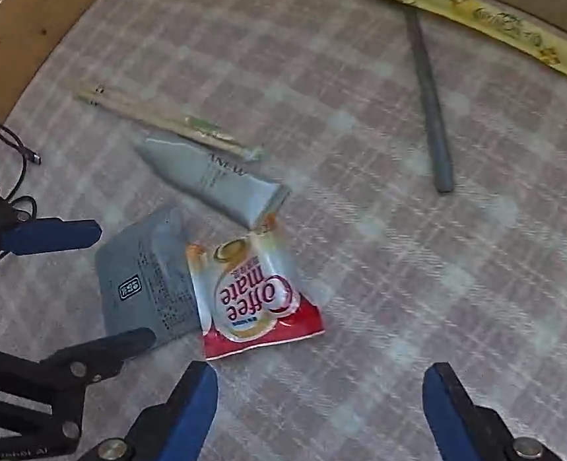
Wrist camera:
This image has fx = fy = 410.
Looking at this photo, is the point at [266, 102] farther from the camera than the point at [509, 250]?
Yes.
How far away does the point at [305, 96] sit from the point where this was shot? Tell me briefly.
22.1 centimeters.
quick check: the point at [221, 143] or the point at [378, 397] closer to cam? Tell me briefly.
The point at [378, 397] is the nearer one.
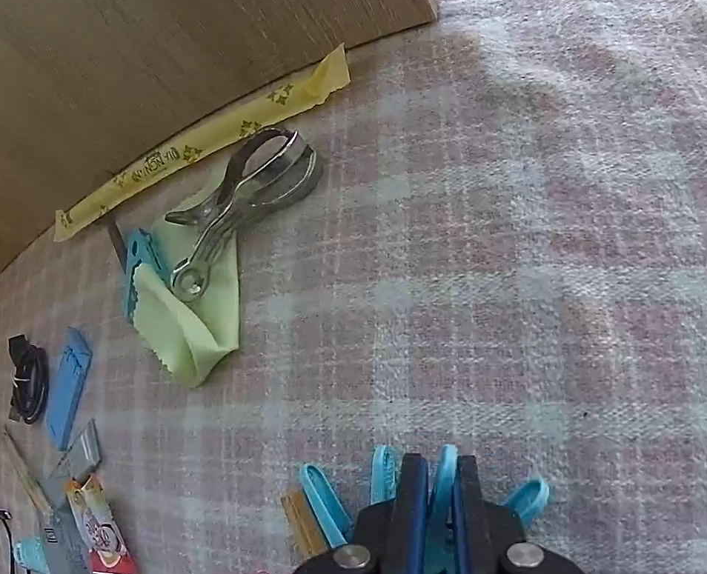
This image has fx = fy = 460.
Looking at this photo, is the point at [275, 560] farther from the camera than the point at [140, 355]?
No.
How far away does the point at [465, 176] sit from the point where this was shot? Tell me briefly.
15.2 centimeters.
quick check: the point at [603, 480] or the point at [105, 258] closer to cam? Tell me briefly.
The point at [603, 480] is the nearer one.
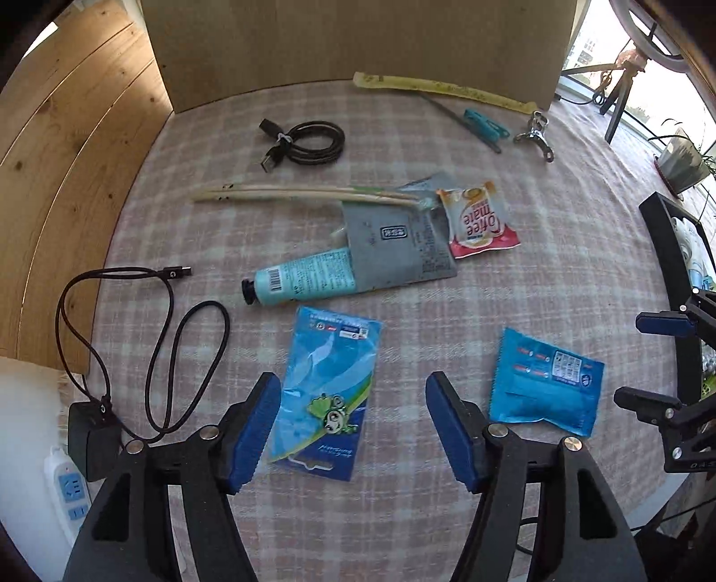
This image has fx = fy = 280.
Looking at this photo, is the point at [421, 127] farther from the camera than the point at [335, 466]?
Yes.
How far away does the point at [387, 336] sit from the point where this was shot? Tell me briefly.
18.9 centimeters.
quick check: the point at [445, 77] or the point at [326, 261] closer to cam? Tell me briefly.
The point at [326, 261] is the nearer one.
